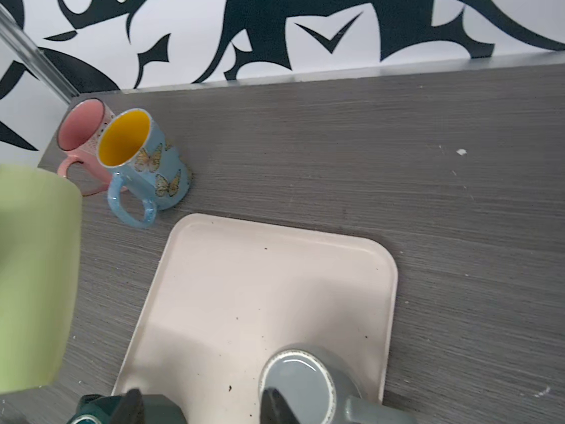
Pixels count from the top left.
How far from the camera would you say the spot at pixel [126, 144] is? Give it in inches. 17.0 inches
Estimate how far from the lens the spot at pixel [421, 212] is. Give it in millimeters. 391 millimeters
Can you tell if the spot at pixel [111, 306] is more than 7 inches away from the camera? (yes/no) yes
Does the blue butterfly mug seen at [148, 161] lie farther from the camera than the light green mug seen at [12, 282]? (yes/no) yes
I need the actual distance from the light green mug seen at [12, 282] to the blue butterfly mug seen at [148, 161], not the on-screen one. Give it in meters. 0.267 meters
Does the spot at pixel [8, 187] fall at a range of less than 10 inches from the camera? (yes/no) yes
